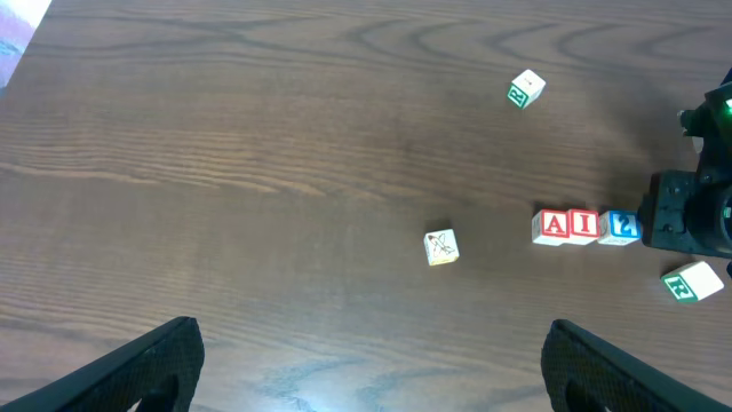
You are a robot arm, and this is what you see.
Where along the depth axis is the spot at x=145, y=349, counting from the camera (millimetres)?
74 millimetres
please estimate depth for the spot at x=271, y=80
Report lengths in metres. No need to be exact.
0.52 metres
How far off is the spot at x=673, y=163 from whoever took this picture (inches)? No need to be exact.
17 inches
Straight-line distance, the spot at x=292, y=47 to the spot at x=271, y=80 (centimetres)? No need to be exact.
6 centimetres
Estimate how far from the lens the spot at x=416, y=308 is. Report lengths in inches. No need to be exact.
16 inches
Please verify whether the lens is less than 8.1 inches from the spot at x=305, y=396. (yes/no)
no
